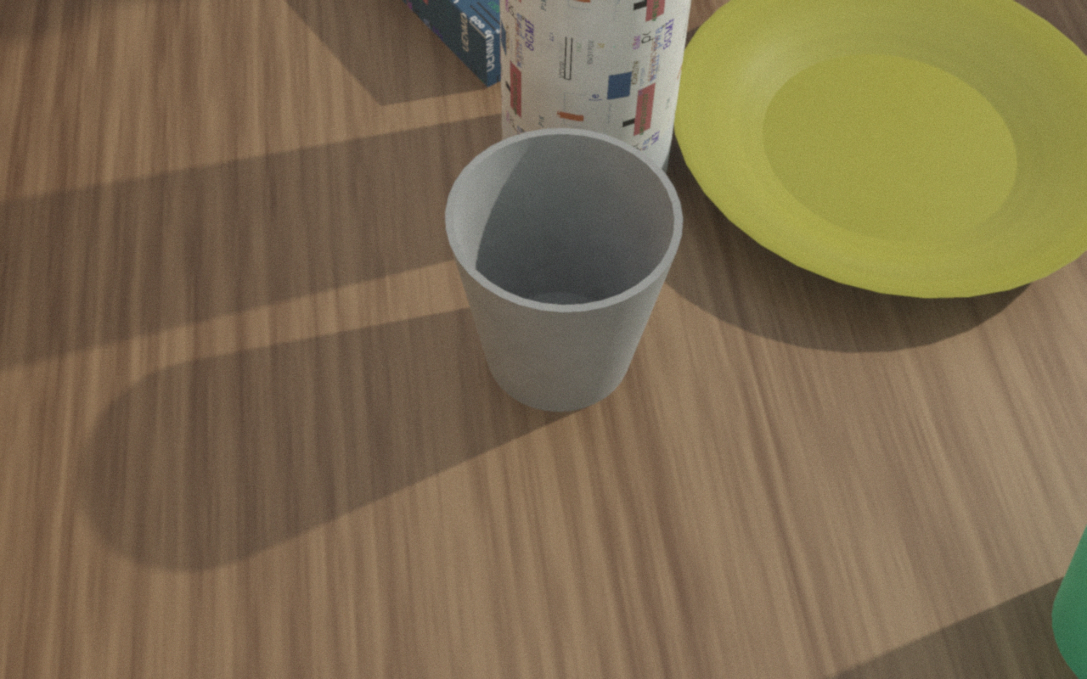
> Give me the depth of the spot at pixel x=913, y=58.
Measured from the camera, the spot at pixel x=913, y=58 is 637 millimetres away.
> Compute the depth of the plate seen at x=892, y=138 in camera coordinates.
Relative to the camera, the plate seen at x=892, y=138 sits at a depth of 607 millimetres.
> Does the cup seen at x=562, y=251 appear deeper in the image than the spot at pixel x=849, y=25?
Nope.
